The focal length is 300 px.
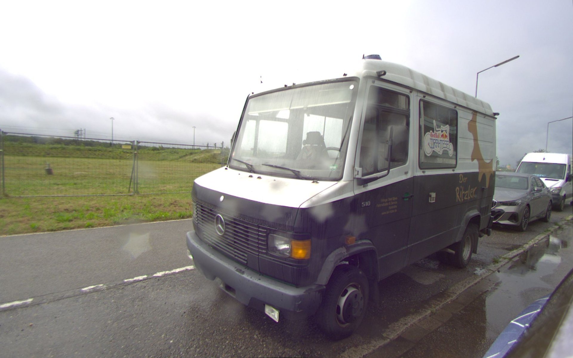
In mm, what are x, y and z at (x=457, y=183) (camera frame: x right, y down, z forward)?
(2425, 98, 4119)

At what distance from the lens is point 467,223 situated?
5170mm

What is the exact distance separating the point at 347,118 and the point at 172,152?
891cm

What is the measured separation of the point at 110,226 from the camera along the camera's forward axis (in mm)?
5854

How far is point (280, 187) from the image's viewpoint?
8.66ft

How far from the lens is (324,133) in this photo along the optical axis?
5111 millimetres

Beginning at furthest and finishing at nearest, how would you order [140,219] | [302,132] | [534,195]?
[534,195] > [140,219] > [302,132]

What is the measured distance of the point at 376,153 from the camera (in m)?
2.78

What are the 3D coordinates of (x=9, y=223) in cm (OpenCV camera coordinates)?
(-522, 88, 567)

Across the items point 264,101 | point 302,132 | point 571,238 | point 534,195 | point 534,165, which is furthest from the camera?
point 534,165

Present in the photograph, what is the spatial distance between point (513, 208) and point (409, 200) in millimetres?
6235

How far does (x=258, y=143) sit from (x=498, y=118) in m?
4.47

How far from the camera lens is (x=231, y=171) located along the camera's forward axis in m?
3.85

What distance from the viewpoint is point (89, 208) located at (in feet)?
25.1

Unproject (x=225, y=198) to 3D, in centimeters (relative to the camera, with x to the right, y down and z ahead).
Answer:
(-54, 21, 280)

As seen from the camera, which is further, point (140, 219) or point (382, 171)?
point (140, 219)

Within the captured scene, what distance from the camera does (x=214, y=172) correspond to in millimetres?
3632

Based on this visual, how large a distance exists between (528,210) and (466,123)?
5357 mm

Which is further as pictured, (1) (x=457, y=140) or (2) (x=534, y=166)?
(2) (x=534, y=166)

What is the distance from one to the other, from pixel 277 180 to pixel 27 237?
4.76 meters

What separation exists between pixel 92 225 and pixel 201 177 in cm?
367

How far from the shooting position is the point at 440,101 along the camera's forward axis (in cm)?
366

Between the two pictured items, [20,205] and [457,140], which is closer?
[457,140]
